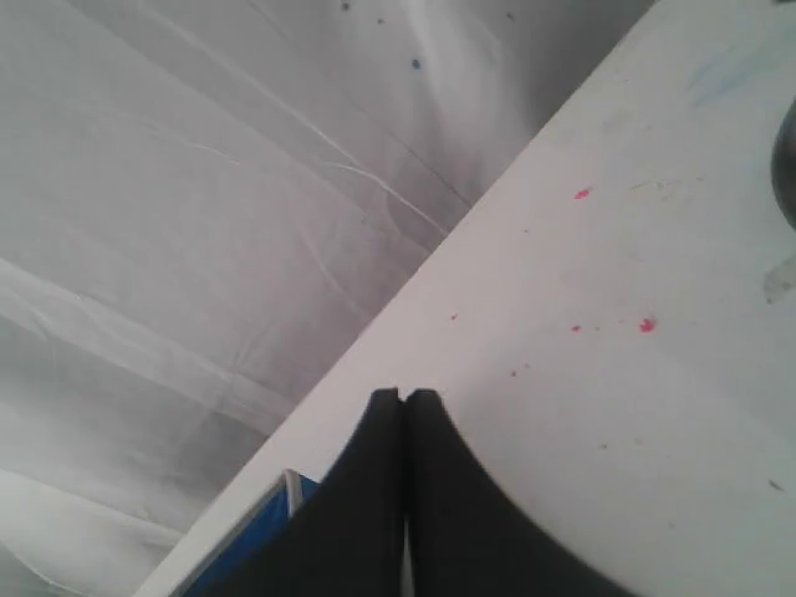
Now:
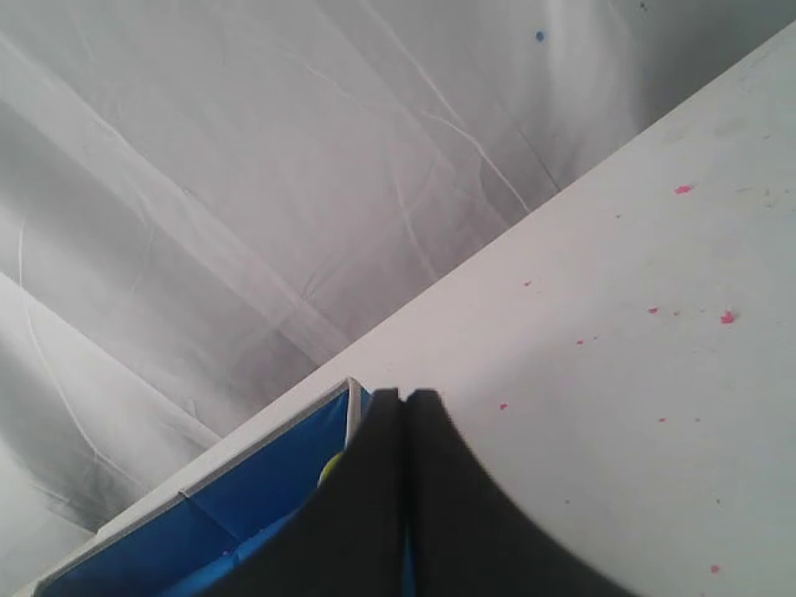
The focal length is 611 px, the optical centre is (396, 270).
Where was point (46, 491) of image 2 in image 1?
out of view
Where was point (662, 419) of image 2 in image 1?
[605, 450]
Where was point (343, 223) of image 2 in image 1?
[260, 287]
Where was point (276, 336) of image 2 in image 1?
[216, 418]
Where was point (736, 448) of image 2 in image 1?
[681, 472]
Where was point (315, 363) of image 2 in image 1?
[263, 434]
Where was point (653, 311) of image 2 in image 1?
[576, 329]
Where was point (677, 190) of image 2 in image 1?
[576, 196]
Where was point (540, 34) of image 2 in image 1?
[416, 61]
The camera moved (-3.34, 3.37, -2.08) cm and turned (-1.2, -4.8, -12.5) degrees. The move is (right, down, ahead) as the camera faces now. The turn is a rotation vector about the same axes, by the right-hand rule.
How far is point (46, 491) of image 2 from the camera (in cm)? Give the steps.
Same point in image 1: out of view, so can't triangulate
Depth ≈ 87.1 cm
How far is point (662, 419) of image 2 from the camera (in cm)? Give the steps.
Same point in image 1: (605, 450)
Lens distortion: small
Corrected for the turn = (605, 450) rotated by (1.2, 4.8, 12.5) degrees = (618, 489)
Shift in y = 489 − 419 = 70 px
Pixels from centre = 489 − 270 = 219 px
Depth = (focal length × move down − pixels from centre × move ahead) ÷ shift = (611 × 3.37 − 219 × (-2.08)) ÷ 70 = (2059.07 − (-455.52)) ÷ 70 = 2514.59 ÷ 70 = 35.9 cm
